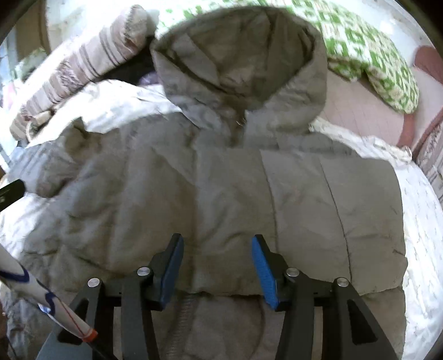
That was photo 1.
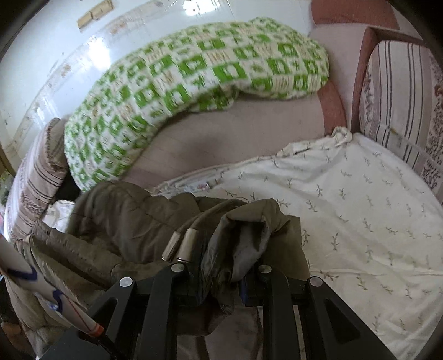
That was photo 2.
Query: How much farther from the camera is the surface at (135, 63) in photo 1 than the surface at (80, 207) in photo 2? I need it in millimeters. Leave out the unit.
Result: 214
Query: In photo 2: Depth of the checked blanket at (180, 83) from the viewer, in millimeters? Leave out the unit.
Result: 231
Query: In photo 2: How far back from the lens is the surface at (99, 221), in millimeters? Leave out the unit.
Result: 194
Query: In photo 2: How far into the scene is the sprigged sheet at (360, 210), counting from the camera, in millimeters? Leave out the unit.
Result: 206
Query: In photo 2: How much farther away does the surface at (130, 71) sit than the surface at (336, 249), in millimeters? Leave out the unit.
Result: 59
